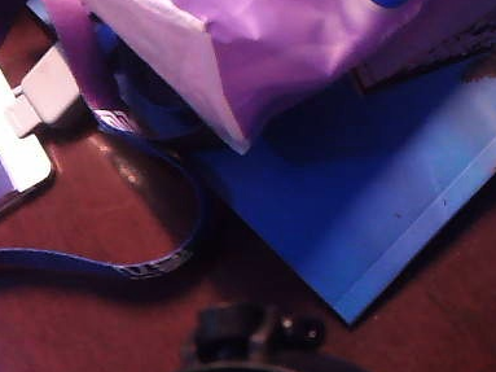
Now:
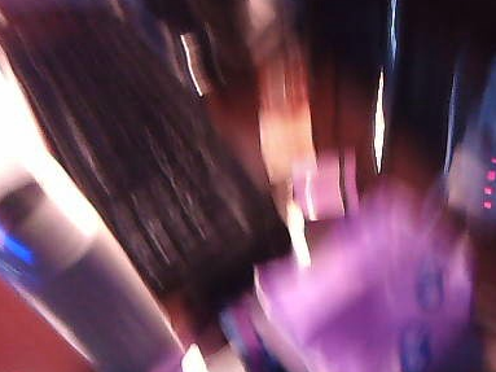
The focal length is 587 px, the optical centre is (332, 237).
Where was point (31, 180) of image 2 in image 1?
out of view
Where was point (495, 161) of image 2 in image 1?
out of view
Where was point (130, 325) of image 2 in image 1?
out of view
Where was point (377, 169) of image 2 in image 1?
out of view
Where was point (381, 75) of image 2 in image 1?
out of view
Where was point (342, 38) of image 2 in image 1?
out of view
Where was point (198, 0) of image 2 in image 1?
out of view
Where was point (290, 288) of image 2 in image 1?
out of view
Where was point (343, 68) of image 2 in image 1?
out of view
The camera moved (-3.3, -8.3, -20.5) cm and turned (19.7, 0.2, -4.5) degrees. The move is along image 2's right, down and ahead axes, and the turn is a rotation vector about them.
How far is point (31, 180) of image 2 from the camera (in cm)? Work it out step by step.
In image 1: out of view, so can't triangulate
Estimated depth ≈ 32.3 cm
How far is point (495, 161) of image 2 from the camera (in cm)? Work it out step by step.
In image 1: out of view, so can't triangulate
Estimated depth ≈ 50.7 cm
